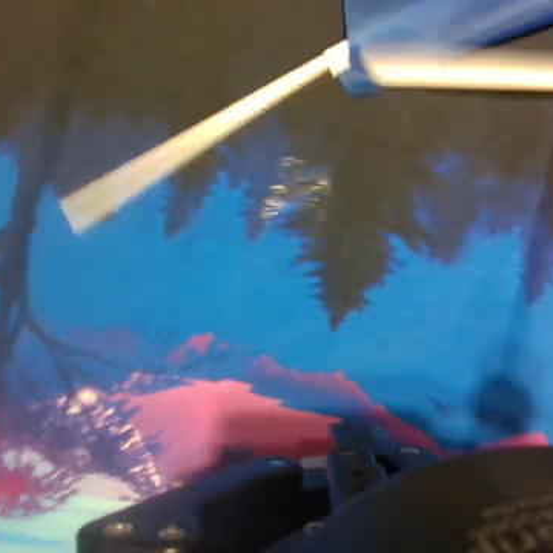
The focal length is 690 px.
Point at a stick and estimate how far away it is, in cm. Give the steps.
Pixel: (197, 139)
Opposite edges: (67, 218), (346, 44)
Size in the image = sqrt((346 - 67)**2 + (218 - 44)**2) = 329 px
Physical size ~ 15.5 cm
Distance from the camera = focal length * physical size / size in the image = 690 * 15.5 / 329 = 32.5 cm
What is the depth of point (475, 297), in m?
0.318
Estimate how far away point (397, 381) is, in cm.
32.0
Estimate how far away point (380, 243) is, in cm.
32.2
